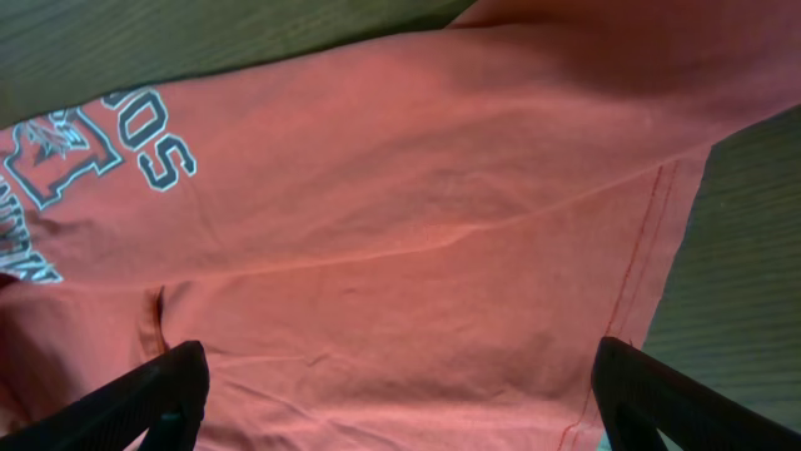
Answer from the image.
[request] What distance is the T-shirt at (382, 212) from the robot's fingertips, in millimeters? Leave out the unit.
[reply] 158
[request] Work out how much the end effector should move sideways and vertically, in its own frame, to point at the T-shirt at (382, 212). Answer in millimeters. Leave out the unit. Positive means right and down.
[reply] (-10, 25)
